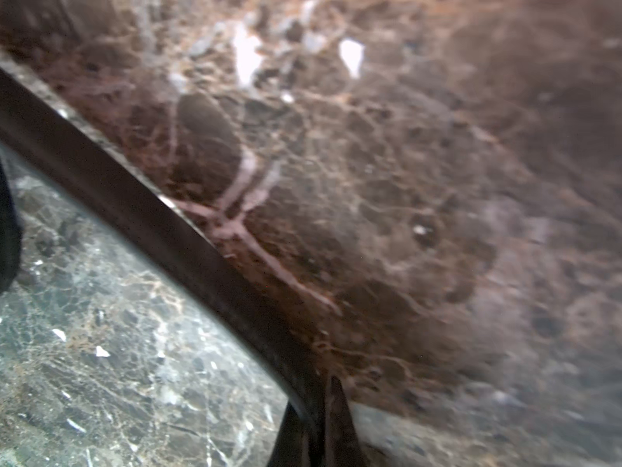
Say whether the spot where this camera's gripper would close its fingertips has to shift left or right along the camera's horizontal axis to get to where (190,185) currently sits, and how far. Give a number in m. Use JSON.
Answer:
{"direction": "left", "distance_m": 0.044}

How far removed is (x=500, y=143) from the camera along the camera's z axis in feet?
0.21

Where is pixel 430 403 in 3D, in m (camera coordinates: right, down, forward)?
(0.041, 0.054, 0.088)

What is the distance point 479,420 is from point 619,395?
3.7cm

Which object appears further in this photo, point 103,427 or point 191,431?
point 103,427

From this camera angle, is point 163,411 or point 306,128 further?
point 163,411

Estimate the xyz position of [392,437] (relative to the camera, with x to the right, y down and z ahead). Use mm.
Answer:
(30, 71, 96)

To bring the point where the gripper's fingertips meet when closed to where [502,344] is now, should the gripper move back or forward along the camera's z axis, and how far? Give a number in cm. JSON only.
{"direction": "back", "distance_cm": 1.7}

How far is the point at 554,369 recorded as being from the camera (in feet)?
0.25

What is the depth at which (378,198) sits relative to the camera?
0.08 meters

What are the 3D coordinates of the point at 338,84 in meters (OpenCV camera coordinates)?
(0.008, -0.038, 0.072)

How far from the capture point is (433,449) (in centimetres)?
9.3

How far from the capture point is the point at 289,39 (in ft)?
0.24

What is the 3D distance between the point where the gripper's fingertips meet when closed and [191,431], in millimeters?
78

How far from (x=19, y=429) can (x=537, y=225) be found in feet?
1.00

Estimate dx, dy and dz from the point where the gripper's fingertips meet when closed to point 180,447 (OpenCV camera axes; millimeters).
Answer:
(-69, 50, 38)

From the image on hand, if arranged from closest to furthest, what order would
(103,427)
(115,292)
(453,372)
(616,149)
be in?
(616,149), (453,372), (115,292), (103,427)

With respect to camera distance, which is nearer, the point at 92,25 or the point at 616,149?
the point at 616,149

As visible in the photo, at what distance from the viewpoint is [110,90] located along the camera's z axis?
92 millimetres

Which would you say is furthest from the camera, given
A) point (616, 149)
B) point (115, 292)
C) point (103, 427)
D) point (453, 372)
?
point (103, 427)

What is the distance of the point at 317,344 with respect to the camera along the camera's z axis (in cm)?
9.4

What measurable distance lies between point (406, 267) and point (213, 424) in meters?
0.11

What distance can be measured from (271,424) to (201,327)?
48mm

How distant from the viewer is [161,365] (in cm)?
12.0

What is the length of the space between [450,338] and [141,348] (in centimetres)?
13.0

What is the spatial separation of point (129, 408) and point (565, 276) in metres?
0.19

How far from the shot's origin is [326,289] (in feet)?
0.29
